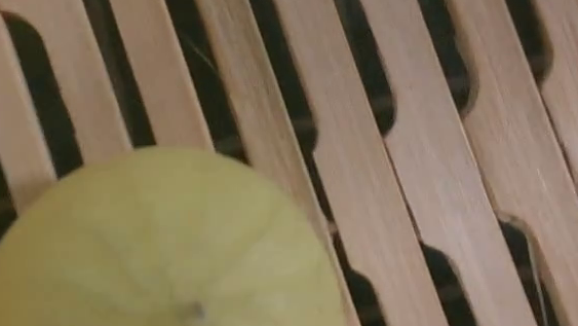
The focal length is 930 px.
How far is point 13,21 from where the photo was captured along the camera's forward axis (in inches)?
6.31

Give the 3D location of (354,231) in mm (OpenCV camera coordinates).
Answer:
(11, 12, 163)

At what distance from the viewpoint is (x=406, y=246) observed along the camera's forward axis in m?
0.16

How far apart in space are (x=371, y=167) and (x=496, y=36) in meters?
0.03

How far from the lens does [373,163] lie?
0.17 m

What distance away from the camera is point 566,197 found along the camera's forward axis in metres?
0.17

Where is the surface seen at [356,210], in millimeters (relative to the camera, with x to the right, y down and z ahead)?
(12, 8, 163)

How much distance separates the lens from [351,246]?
0.534ft

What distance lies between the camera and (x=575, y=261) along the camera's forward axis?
16.7cm

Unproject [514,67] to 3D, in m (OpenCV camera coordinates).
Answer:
(0.040, -0.017, 0.169)

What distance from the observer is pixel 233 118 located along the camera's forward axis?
0.16m

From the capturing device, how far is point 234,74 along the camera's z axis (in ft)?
0.53

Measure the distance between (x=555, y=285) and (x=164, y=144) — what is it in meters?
0.07

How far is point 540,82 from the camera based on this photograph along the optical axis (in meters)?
0.17

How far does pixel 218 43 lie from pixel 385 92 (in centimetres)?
3.1

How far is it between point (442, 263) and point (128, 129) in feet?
0.20

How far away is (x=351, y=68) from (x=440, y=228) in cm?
3.2
